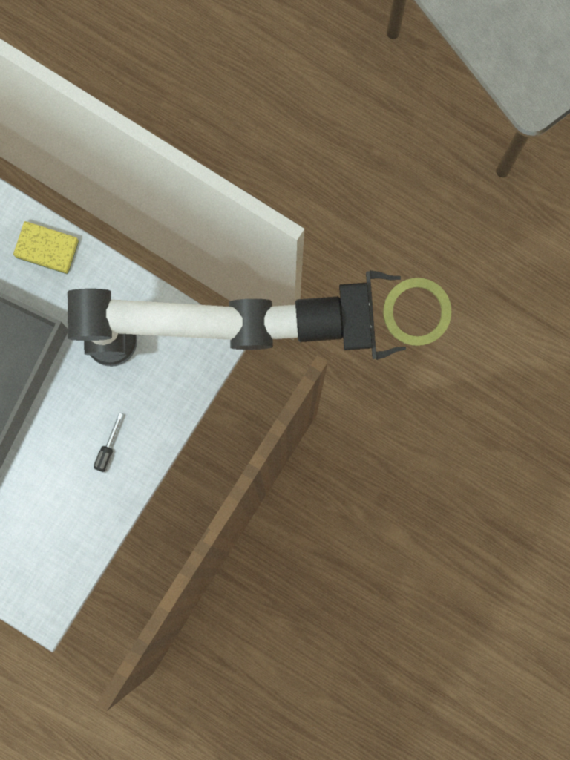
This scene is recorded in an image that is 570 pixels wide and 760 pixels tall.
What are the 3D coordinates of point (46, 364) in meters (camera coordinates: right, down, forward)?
(-0.393, -0.026, 3.413)

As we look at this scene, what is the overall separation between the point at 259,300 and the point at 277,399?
1.224 metres

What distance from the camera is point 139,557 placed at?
171.00 inches

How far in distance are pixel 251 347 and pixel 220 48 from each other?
1422 millimetres

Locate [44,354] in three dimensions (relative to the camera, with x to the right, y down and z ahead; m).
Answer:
(-0.389, -0.041, 3.354)

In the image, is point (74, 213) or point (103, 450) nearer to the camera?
point (103, 450)

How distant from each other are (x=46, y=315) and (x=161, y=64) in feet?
4.028

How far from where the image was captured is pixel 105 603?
14.221 feet

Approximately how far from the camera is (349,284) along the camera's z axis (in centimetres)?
316.6

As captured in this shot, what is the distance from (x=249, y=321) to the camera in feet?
10.348

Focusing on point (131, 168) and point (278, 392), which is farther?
point (278, 392)

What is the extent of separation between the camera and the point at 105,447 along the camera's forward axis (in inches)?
135.38

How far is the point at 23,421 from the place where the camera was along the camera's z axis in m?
3.463

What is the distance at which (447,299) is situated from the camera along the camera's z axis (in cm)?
317.2

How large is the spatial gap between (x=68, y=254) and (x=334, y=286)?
1047 millimetres

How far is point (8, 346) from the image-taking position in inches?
136.72

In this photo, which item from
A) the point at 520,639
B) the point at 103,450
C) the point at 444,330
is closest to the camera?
the point at 444,330
